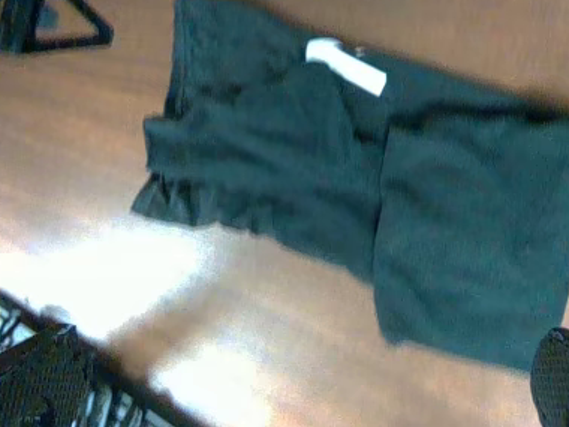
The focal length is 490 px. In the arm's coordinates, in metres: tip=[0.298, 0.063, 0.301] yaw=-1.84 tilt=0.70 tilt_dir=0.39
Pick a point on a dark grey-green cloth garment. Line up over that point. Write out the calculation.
Dark grey-green cloth garment: at (424, 183)
Where the gripper would land: (492, 262)
Error right in the image ≈ -0.048 m
Error up in the image ≈ 0.057 m
Image right, in the arm's axes = (cos(yaw), sin(yaw)) = (cos(-1.84), sin(-1.84)) = (-0.266, -0.964)
Image up, in the arm's axes = (-sin(yaw), cos(yaw)) = (0.964, -0.266)
Move = error right × image right + error up × image up = -0.048 × (-0.266, -0.964) + 0.057 × (0.964, -0.266) = (0.068, 0.031) m
Goal = tip + move = (0.298, 0.063) + (0.068, 0.031) = (0.366, 0.094) m
Length of the move = √(0.068² + 0.031²) = 0.075 m
Lined up before moving (within 0.02 m)? 0.075 ≥ 0.02, so no
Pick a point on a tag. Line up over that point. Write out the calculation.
Tag: at (324, 48)
Where the gripper would land: (492, 262)
Error right in the image ≈ -0.139 m
Error up in the image ≈ 0.181 m
Image right, in the arm's axes = (cos(yaw), sin(yaw)) = (cos(-1.84), sin(-1.84)) = (-0.266, -0.964)
Image up, in the arm's axes = (-sin(yaw), cos(yaw)) = (0.964, -0.266)
Move = error right × image right + error up × image up = -0.139 × (-0.266, -0.964) + 0.181 × (0.964, -0.266) = (0.211, 0.086) m
Goal = tip + move = (0.298, 0.063) + (0.211, 0.086) = (0.509, 0.149) m
Length of the move = √(0.211² + 0.086²) = 0.228 m
Lined up before moving (within 0.02 m)? 0.228 ≥ 0.02, so no
